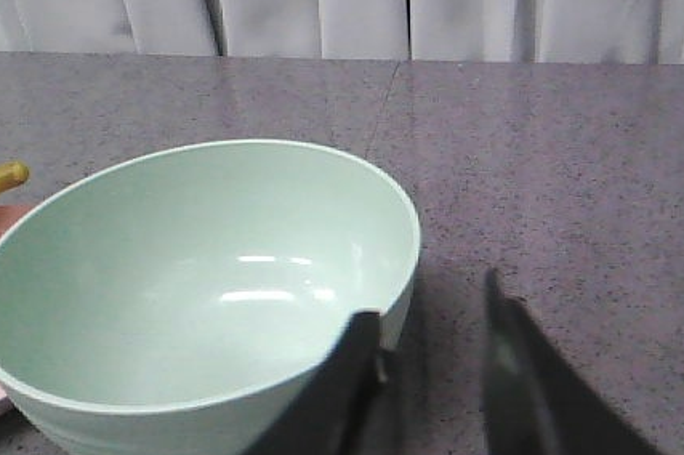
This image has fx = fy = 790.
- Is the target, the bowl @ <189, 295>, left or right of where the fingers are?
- Left.
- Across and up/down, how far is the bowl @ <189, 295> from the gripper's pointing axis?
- Left by 13.6 cm / down by 16.2 cm.
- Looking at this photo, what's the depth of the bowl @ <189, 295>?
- 44.4 cm.
